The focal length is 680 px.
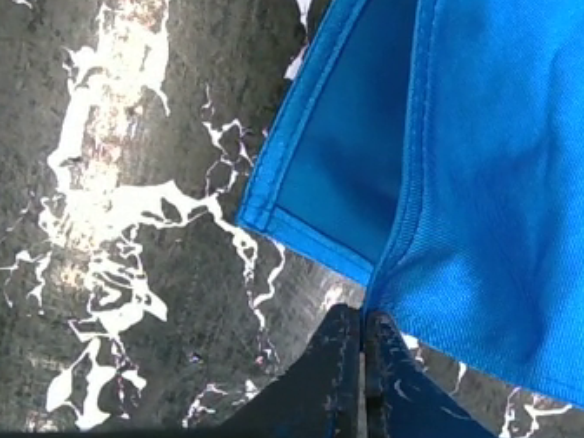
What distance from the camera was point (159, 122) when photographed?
18.6cm

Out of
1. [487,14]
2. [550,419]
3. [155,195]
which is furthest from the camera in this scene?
[550,419]

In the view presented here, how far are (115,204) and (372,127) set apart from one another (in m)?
0.07

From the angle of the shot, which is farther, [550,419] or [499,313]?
[550,419]

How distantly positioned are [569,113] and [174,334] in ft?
0.43

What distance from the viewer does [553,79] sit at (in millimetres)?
178

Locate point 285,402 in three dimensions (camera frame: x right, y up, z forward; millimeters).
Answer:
(-1, -25, 91)

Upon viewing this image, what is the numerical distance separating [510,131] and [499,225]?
27 millimetres

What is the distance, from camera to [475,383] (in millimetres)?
215

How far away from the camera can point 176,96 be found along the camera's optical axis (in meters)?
0.18

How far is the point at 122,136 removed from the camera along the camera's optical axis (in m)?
0.19

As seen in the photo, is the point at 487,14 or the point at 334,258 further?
the point at 334,258

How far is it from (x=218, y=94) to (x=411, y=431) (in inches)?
4.88

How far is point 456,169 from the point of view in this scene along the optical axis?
0.598 ft

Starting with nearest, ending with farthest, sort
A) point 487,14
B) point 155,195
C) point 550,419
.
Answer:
point 487,14
point 155,195
point 550,419

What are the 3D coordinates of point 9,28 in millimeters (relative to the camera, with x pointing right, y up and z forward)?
(-69, 47, 178)

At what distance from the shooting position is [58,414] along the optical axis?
8.60 inches

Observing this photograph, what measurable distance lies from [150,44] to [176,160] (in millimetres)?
31

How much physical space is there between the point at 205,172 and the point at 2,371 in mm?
89

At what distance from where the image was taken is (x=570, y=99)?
0.18 metres

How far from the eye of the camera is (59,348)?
21.0 centimetres

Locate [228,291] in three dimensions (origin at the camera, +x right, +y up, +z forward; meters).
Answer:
(-0.018, -0.021, 0.203)

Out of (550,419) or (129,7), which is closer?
(129,7)
